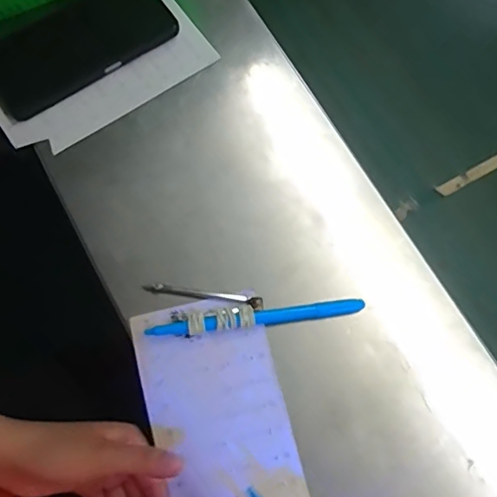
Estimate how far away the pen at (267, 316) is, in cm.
40.3
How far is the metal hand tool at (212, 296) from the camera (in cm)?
41.2
